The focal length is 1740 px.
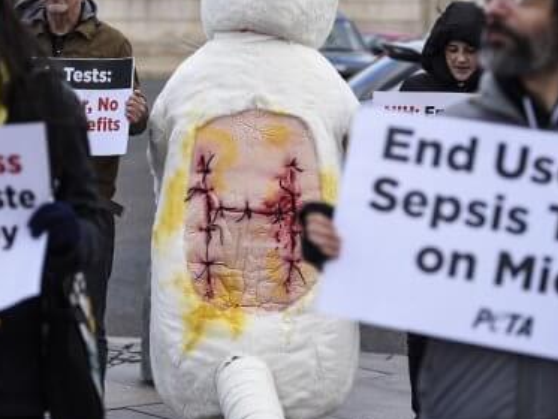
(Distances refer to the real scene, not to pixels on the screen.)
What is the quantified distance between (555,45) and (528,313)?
537 millimetres

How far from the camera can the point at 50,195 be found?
3.76 meters

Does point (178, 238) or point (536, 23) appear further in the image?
point (178, 238)

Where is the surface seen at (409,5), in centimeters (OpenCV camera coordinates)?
(325, -509, 4325)

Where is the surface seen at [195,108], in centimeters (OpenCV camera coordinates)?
(-30, -37, 628)

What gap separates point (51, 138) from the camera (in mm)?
3788

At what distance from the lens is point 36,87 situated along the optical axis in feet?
12.3

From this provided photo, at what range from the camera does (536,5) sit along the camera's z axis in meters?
3.46

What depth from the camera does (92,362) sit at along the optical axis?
3749 millimetres

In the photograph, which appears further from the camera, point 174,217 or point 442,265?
point 174,217

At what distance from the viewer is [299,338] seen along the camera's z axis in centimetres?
615

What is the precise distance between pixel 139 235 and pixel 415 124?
9458 millimetres

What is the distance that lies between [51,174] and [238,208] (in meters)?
2.41

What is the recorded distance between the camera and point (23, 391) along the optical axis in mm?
3640

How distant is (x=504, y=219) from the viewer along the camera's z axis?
137 inches

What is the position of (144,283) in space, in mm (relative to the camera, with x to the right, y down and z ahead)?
(-845, 465, 10905)

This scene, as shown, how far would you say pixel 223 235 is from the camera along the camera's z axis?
6217mm

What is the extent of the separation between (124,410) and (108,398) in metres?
0.23

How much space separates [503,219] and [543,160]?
0.47 feet

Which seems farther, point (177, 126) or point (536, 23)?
point (177, 126)

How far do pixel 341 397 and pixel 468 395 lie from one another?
282cm
